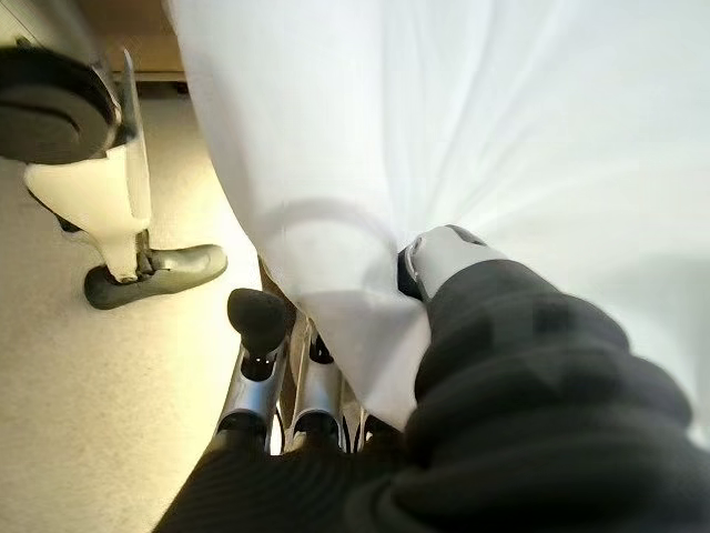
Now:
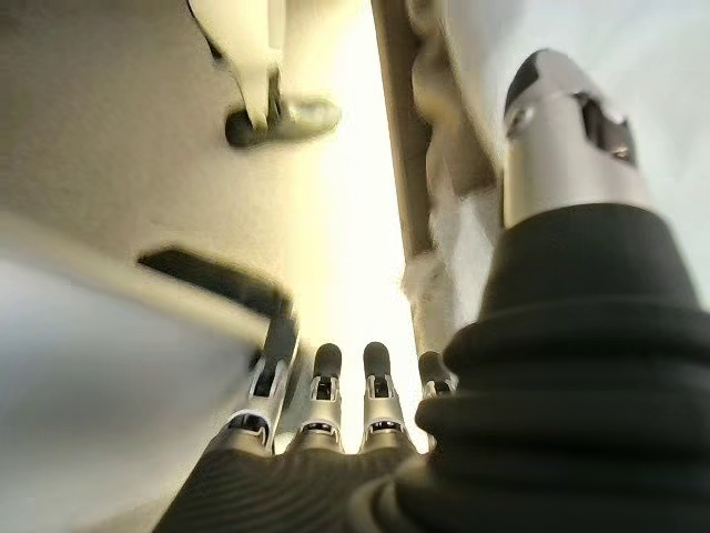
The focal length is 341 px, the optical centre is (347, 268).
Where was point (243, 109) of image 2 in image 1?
[109, 264]
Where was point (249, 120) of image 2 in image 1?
[112, 277]
